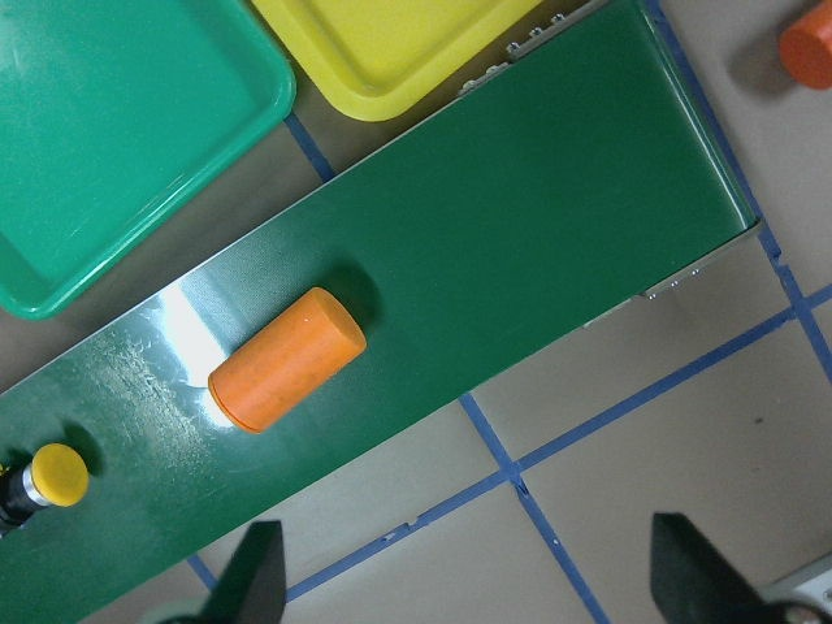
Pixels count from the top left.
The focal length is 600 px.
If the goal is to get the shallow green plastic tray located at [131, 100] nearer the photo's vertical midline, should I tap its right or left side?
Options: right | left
left

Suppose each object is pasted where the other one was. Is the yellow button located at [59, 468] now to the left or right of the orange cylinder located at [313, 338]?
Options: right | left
right

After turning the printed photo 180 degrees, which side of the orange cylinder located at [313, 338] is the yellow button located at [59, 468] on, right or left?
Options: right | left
right

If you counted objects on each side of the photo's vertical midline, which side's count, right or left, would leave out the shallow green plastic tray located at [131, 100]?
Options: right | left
right

